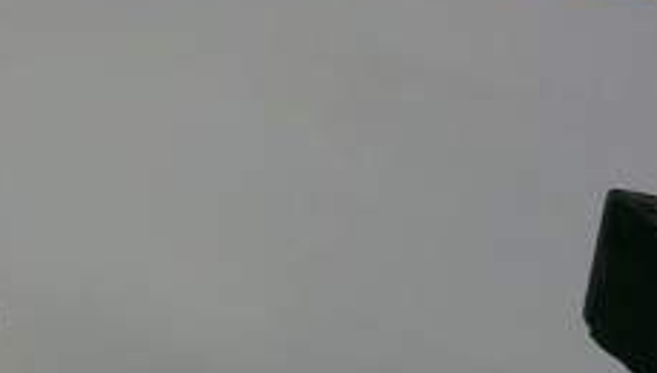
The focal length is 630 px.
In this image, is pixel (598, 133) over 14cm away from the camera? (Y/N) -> Y
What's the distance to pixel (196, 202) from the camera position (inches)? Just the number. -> 9.9
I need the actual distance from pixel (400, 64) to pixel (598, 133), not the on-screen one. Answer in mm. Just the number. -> 96
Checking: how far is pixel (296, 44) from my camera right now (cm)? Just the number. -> 33.8
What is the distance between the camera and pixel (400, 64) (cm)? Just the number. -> 33.0
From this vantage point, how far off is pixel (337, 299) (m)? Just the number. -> 0.226
